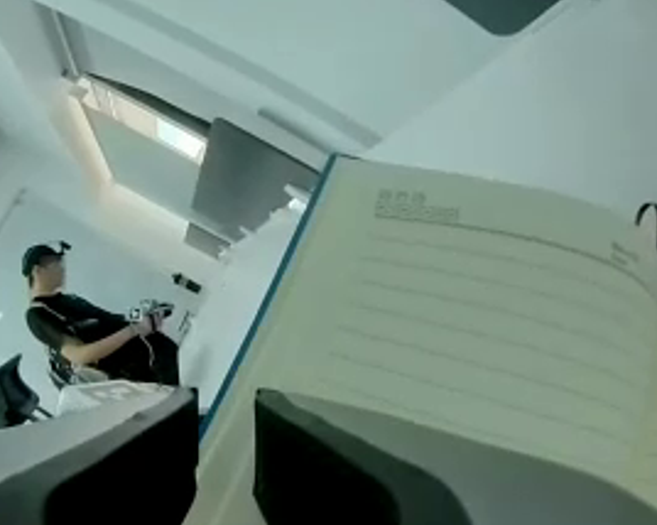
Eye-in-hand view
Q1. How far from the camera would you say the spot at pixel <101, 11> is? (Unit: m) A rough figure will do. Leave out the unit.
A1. 0.56

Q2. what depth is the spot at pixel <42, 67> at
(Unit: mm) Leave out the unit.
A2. 933

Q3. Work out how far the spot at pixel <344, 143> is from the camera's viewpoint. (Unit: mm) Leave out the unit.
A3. 762

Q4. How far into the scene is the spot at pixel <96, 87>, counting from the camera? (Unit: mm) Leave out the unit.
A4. 1165

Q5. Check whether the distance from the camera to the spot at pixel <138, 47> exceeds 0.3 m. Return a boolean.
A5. True

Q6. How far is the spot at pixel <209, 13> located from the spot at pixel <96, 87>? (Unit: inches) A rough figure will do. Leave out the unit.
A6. 38

